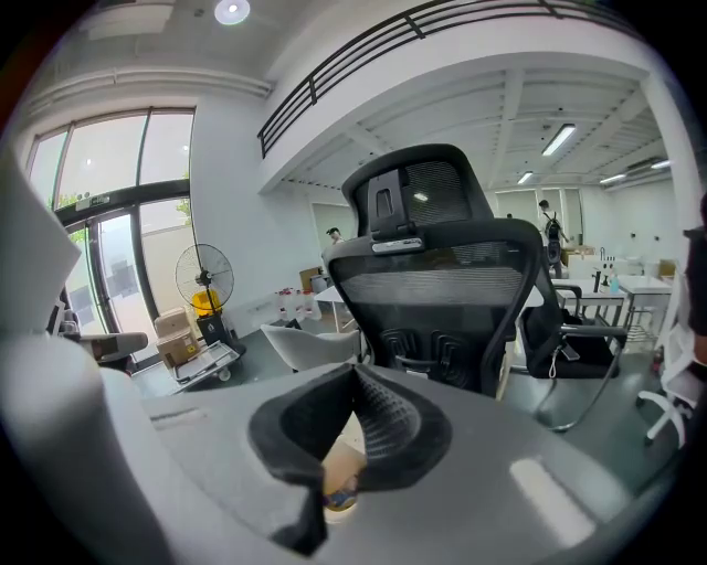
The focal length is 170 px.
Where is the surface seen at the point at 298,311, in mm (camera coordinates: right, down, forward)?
(-929, 474, 2638)

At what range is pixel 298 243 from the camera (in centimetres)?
339.8

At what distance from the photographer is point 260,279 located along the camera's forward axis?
8.938 ft

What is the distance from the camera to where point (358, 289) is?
0.473 meters

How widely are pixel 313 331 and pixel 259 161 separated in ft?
10.931

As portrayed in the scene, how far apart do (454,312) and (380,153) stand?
2905 millimetres

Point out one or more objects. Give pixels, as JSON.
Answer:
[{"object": "bin", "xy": [340, 473]}]

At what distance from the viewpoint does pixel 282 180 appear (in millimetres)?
2994

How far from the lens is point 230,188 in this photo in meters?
2.245

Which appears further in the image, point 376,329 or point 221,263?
point 221,263

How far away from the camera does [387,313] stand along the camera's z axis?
47.3 centimetres

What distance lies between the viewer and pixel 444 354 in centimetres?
45.2

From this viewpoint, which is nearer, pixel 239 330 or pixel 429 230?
pixel 429 230

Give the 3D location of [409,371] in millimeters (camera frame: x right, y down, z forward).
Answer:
(153, 252, 432)

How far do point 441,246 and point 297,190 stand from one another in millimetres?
3925

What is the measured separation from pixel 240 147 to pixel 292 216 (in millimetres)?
1746

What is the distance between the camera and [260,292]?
2.710m

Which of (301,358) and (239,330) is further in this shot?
(239,330)
